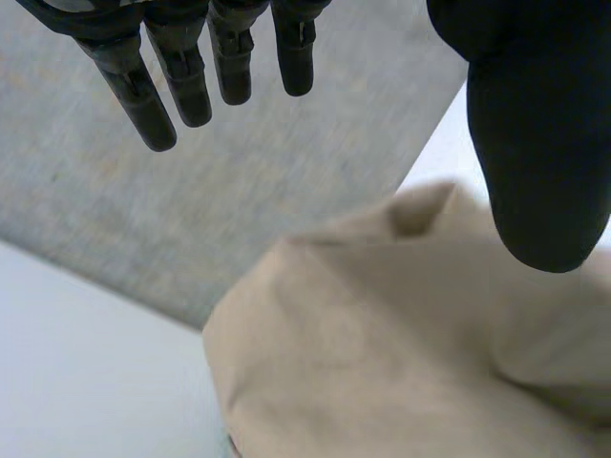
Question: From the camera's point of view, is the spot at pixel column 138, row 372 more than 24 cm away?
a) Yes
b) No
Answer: a) Yes

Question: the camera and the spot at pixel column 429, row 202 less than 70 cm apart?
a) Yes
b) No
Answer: a) Yes

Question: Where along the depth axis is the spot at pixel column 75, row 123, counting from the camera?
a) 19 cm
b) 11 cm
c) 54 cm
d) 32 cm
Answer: c) 54 cm

